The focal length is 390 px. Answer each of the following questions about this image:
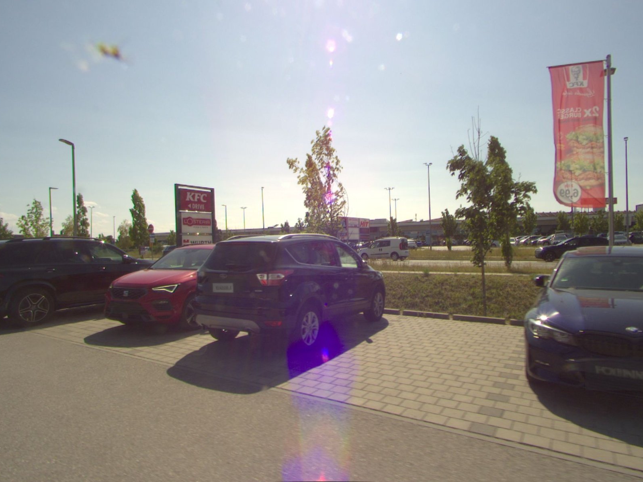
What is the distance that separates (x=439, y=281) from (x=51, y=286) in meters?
12.9

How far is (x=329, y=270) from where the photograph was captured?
6.34 m

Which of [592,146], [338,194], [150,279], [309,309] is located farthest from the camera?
[338,194]

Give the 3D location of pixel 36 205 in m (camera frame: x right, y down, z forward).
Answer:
(-21.87, -2.65, 30.45)

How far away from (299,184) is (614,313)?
12.1m

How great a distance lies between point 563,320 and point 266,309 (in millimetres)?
3379

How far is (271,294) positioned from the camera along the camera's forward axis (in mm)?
5226

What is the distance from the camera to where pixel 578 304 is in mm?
4107

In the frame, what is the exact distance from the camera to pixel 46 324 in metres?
8.15

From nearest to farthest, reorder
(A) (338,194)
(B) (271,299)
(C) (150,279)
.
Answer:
(B) (271,299) → (C) (150,279) → (A) (338,194)

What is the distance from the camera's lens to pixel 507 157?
1931cm

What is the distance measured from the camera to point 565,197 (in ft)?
36.6

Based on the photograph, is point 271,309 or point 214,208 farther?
point 214,208

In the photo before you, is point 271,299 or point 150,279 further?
point 150,279

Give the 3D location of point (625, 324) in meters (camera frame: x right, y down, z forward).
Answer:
(2.70, 0.71, 3.48)

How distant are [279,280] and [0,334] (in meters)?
5.65

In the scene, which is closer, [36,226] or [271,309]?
[271,309]

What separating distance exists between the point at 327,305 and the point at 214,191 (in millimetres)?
17377

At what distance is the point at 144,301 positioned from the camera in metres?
6.87

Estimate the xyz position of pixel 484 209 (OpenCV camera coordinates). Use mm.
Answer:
(4894, -895, 11822)

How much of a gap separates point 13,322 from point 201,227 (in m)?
13.2

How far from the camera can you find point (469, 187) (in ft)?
34.9

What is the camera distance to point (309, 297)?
18.5ft
